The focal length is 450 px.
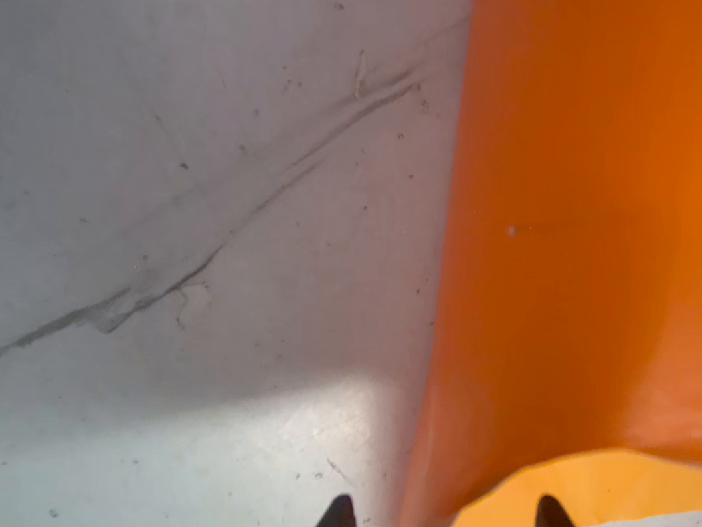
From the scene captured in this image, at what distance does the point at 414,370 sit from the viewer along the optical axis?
12.9 centimetres

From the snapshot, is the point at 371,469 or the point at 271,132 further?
the point at 371,469

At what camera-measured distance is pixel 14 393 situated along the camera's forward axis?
122 mm

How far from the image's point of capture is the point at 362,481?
0.134m

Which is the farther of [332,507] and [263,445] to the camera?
[263,445]

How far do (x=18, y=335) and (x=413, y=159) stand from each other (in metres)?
0.098

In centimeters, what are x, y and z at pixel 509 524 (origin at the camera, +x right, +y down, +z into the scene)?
(5.3, 8.2, 14.1)

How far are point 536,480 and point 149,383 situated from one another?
117 mm

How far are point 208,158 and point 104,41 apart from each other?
1.12 inches

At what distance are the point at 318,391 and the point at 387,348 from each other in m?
0.022

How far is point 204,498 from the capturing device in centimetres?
13.1

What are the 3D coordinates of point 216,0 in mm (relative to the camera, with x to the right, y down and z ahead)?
(-28, -54, 107)

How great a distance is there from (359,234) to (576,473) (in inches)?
4.19

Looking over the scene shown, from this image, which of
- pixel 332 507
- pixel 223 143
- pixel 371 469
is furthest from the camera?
pixel 371 469

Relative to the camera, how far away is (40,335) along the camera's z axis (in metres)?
0.120

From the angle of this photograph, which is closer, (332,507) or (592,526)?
(332,507)

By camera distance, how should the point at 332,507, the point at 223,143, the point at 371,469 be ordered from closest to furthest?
the point at 332,507 → the point at 223,143 → the point at 371,469

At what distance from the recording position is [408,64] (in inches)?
4.41

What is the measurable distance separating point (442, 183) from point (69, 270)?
8.8cm

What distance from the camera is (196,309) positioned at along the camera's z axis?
0.396ft

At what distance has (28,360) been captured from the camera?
121 mm

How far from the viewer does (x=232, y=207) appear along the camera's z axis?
4.59 inches

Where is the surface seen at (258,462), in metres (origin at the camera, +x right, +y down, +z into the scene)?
(-0.023, 0.051, 0.130)
